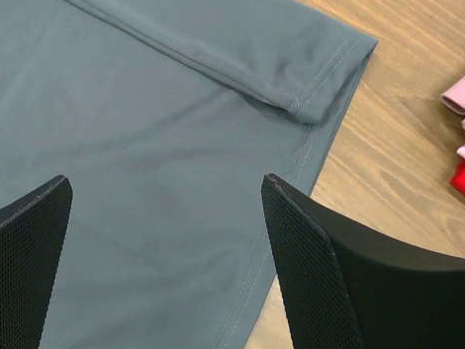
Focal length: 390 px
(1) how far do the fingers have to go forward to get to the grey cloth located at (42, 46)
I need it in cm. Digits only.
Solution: 19.5
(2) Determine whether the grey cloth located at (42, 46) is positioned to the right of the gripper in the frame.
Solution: No.
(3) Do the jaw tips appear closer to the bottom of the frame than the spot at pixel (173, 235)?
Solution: No.
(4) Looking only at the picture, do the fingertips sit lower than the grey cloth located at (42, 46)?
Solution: Yes.
